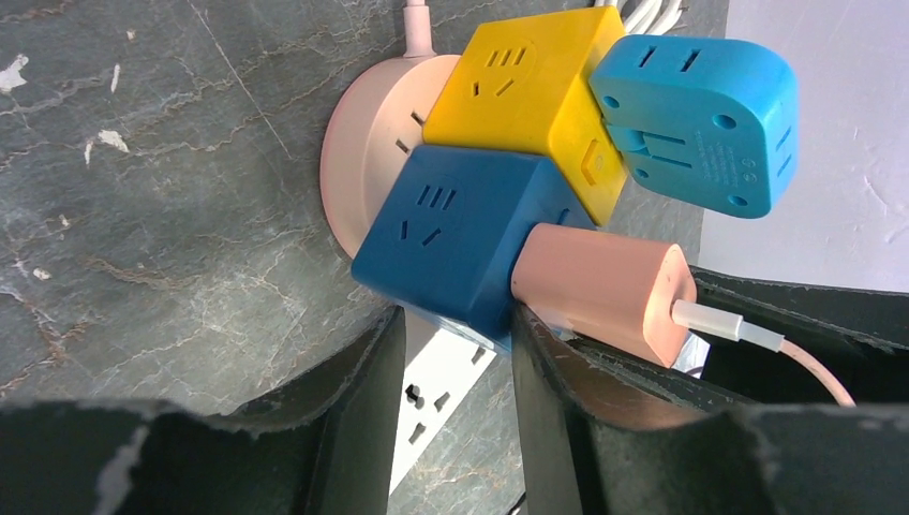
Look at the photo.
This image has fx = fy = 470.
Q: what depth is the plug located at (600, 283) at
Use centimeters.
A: 12.6 cm.
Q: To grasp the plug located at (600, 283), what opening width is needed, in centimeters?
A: 3.0 cm.
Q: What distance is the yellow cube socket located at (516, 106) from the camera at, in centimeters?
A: 16.1 cm.
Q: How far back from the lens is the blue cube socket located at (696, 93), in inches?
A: 5.0 in.
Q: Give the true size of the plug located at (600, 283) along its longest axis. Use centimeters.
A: 4.5 cm.
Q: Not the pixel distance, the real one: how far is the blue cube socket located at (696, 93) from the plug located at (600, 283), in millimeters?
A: 59 mm.
